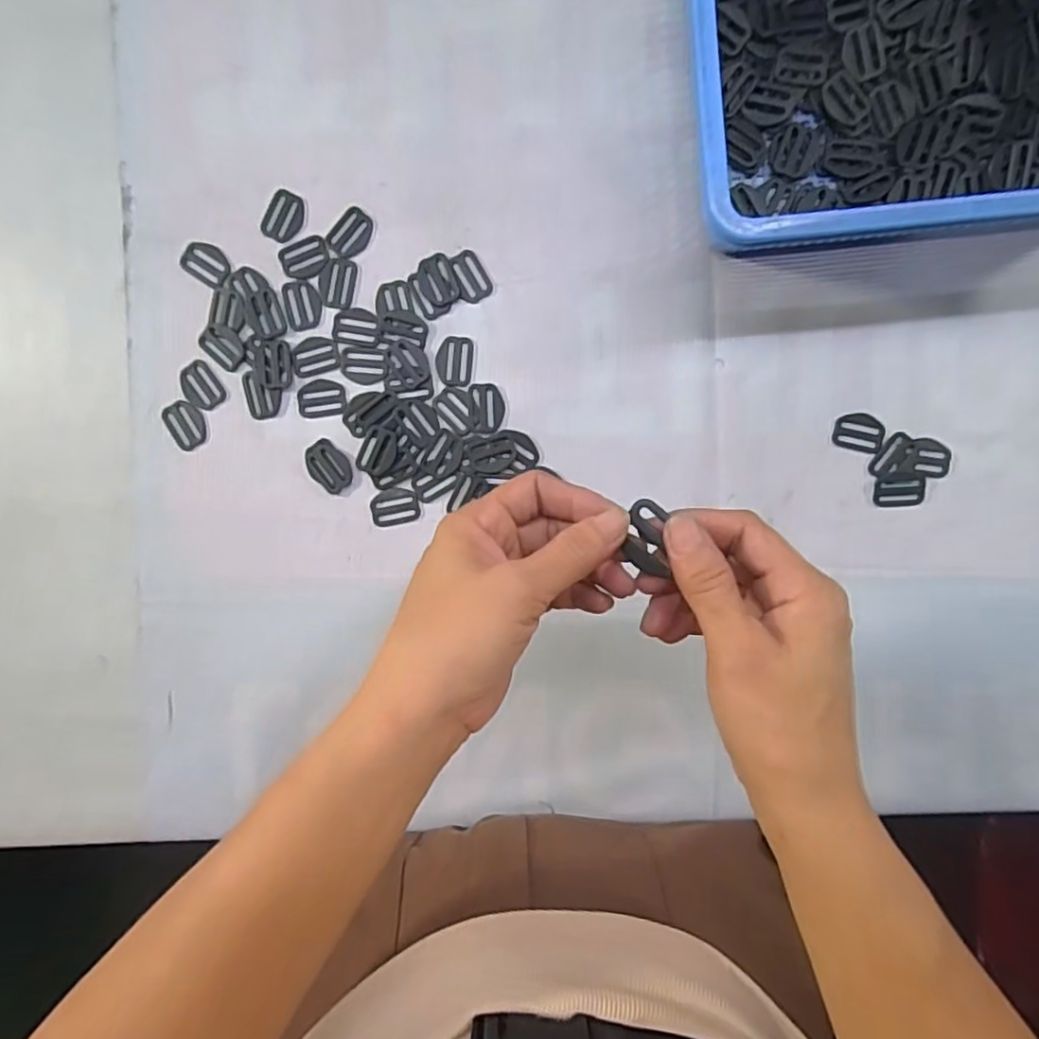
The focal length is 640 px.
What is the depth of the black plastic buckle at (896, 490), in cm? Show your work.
Endpoints: (872, 493), (926, 491)
Real size ≈ 3.5 cm
Size in the image = sqrt((926 - 872)^2 + (493 - 491)^2) = 54 px
Depth = focal length * real size / size in the image = 640 * 3.5 / 54 = 41.5 cm
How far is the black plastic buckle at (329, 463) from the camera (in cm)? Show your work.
Endpoints: (309, 446), (349, 487)
Real size ≈ 3.8 cm
Size in the image = sqrt((349 - 309)^2 + (487 - 446)^2) = 57 px
Depth = focal length * real size / size in the image = 640 * 3.8 / 57 = 42.7 cm
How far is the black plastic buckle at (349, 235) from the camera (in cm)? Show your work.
Endpoints: (368, 215), (336, 255)
Real size ≈ 3.4 cm
Size in the image = sqrt((368 - 336)^2 + (255 - 215)^2) = 51 px
Depth = focal length * real size / size in the image = 640 * 3.4 / 51 = 42.7 cm
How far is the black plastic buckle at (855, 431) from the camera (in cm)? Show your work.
Endpoints: (831, 434), (885, 434)
Real size ≈ 3.5 cm
Size in the image = 885 - 831 = 54 px
Depth = focal length * real size / size in the image = 640 * 3.5 / 54 = 41.5 cm
